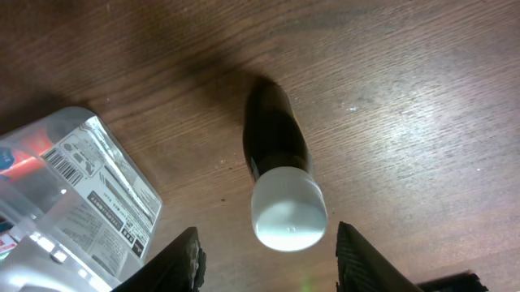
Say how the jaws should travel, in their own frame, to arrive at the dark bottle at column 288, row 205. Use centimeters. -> 1.1 centimetres to the right, then 1.2 centimetres up, then 0.6 centimetres forward
